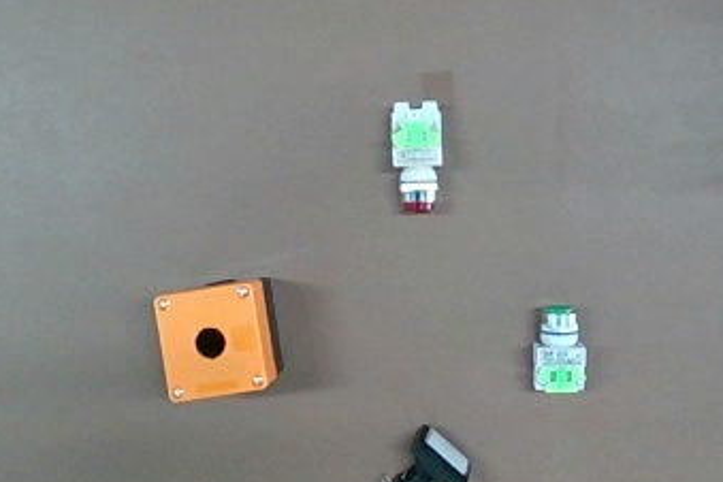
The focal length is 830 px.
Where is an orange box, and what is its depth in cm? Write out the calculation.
Position in the image: (216, 329)
Edge pixels: (160, 348), (276, 330)
Size in the image = sqrt((276 - 160)^2 + (348 - 330)^2) = 117 px
Actual size ≈ 8.2 cm
Distance = focal length * actual size / size in the image = 830 * 8.2 / 117 = 58.2 cm
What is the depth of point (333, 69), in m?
0.642
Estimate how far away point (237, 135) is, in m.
0.643
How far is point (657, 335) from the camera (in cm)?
64.6
